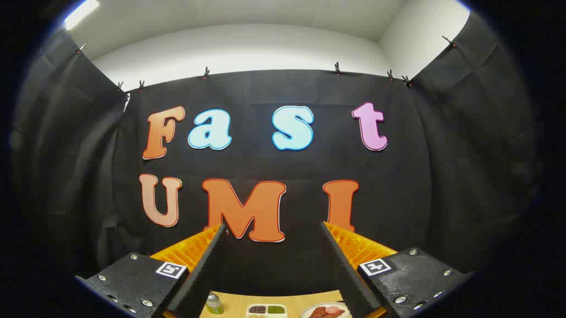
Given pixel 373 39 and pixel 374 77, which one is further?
pixel 373 39

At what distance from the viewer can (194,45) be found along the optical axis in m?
1.512

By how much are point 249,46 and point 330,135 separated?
1.617 m

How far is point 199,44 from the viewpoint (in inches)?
60.06

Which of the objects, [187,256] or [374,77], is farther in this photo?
[374,77]

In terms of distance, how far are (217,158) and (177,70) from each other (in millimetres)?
1457

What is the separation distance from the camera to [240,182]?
2.419ft

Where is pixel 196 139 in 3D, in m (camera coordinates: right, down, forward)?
(-0.410, -0.104, 0.785)

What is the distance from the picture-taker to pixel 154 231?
715 millimetres

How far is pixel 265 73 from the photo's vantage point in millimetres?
921

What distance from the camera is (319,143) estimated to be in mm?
782

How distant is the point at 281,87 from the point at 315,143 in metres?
0.396

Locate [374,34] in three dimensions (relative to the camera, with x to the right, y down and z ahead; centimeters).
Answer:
(142.5, -211.1, 180.2)

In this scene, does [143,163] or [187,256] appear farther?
[143,163]

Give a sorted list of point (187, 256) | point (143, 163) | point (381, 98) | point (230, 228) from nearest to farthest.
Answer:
point (187, 256)
point (230, 228)
point (143, 163)
point (381, 98)

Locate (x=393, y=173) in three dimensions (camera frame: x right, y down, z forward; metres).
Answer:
(0.535, 0.084, 0.761)

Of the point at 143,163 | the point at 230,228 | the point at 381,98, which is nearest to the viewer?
the point at 230,228

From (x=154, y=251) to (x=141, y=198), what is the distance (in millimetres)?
364

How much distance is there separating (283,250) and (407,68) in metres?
2.596

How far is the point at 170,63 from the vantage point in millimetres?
1425

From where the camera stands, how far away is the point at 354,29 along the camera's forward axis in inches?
69.90

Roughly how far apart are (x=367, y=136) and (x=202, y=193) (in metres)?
0.824

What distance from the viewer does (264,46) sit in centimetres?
161.4
